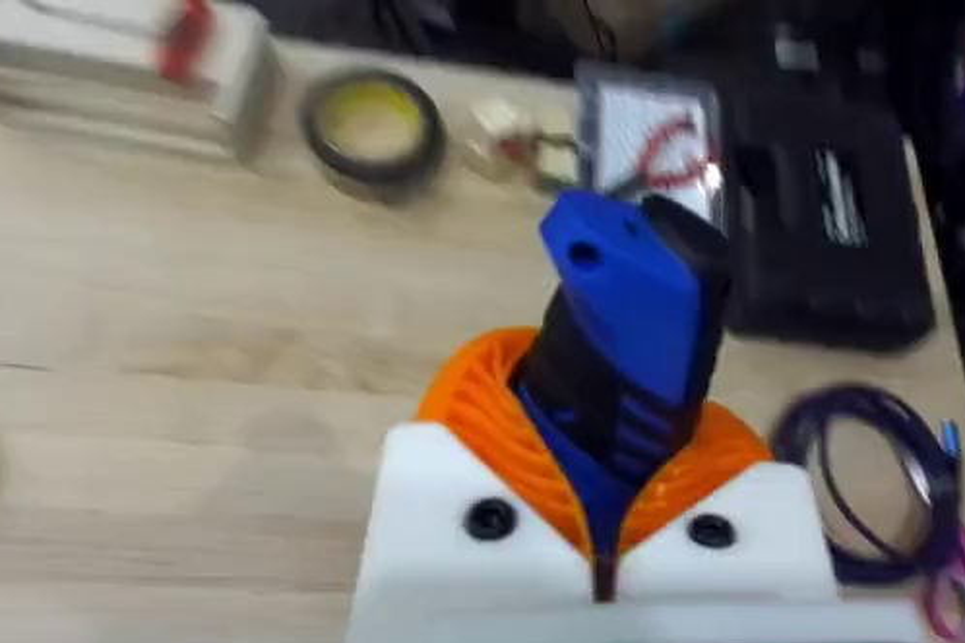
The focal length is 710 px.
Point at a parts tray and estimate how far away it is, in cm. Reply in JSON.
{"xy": [636, 142], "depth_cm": 61.0}
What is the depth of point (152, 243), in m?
0.525
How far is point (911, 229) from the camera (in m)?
0.606
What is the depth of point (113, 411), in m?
0.475
